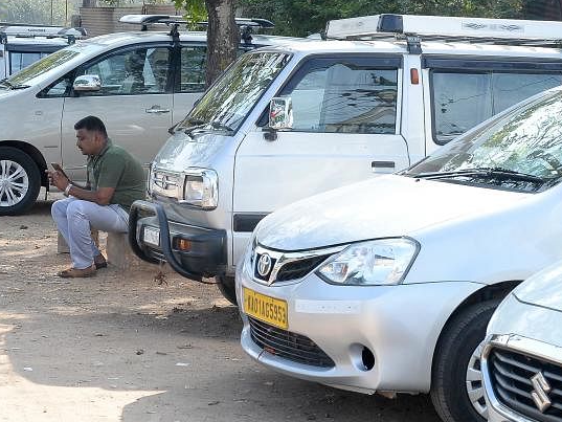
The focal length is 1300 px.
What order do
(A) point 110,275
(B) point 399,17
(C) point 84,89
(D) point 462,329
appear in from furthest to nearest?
(C) point 84,89 → (A) point 110,275 → (B) point 399,17 → (D) point 462,329

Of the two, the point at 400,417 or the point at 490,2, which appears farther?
the point at 490,2

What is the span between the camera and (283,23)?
18.4 metres

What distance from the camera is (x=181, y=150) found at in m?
8.76

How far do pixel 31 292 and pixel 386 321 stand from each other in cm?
487

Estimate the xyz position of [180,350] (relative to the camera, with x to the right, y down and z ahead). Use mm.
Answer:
(-627, 868, 8093)

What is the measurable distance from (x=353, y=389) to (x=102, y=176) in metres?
4.89

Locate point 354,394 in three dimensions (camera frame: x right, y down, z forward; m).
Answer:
(0.39, 0.98, 6.97)

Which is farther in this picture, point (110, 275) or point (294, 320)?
point (110, 275)

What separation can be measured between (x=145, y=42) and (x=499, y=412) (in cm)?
957

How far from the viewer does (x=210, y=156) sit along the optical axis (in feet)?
27.2

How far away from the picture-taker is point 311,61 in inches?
331

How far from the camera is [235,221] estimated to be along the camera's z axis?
26.8 feet

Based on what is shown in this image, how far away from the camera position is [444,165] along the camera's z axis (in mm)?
6708

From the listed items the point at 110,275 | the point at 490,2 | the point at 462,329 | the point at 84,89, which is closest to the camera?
the point at 462,329

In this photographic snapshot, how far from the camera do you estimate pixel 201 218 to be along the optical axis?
8291 mm

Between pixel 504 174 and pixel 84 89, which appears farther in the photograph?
pixel 84 89

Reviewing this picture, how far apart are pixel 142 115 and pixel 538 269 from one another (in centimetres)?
816

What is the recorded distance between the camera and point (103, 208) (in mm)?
10417

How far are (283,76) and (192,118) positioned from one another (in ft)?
3.52

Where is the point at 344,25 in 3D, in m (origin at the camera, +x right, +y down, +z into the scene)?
(0.45, -1.31, 9.18)

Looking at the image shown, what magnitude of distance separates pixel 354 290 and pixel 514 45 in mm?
4045

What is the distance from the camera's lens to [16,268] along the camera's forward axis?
36.0ft
